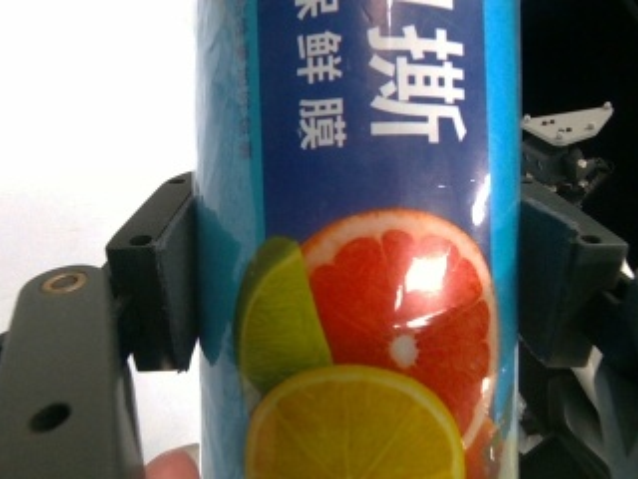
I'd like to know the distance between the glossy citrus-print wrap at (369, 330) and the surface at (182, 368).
Around 43 millimetres.
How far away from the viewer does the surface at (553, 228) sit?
Around 83 millimetres.
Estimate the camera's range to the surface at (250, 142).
Around 72 millimetres.
